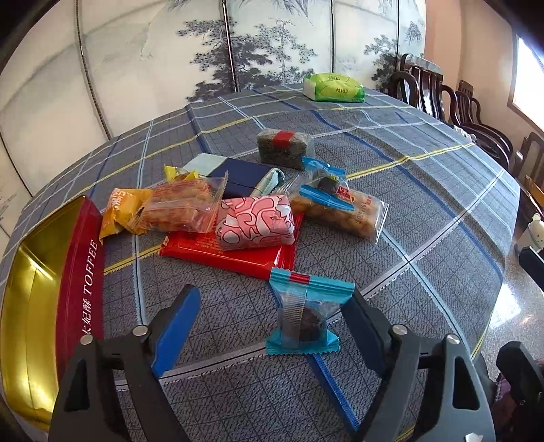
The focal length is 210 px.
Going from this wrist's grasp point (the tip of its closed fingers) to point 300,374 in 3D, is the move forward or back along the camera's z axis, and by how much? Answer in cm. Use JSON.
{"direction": "back", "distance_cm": 3.2}

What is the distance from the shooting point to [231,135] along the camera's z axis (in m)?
0.30

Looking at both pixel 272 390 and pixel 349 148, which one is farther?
pixel 349 148

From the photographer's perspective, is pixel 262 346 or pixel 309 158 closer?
pixel 262 346

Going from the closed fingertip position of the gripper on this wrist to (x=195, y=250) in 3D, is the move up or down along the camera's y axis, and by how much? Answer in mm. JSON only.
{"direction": "up", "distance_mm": 21}

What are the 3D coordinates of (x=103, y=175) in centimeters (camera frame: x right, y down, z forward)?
(-30.5, -10.1, 28.1)

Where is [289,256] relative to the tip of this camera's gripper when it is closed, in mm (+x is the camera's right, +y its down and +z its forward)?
(13, -18, 10)

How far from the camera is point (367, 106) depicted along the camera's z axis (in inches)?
15.36

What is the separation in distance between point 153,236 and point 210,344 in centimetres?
11.4

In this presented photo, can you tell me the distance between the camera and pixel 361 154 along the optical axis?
23.8 cm

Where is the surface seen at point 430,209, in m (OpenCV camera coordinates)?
(0.169, -0.023, 0.173)

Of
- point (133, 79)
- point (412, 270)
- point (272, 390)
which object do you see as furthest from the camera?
point (133, 79)

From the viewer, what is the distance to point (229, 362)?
0.344 ft

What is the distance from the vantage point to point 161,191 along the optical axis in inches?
6.68

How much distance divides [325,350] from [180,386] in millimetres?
91

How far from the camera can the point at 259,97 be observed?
1.494 feet

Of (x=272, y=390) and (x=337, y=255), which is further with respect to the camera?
(x=337, y=255)

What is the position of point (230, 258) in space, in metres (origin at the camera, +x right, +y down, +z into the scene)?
(-0.027, 0.018, 0.139)

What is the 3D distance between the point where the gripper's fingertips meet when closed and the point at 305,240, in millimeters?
48

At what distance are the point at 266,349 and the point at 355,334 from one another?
2.13 inches

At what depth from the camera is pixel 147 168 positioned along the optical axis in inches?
10.33

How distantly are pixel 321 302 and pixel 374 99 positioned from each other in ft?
1.96

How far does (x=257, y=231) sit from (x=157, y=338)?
0.273 feet

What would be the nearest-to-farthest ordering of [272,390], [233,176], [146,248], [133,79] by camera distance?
[272,390]
[146,248]
[233,176]
[133,79]

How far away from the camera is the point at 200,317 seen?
12.5 centimetres

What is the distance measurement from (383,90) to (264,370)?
138.9 centimetres

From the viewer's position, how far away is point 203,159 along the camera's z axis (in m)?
0.23
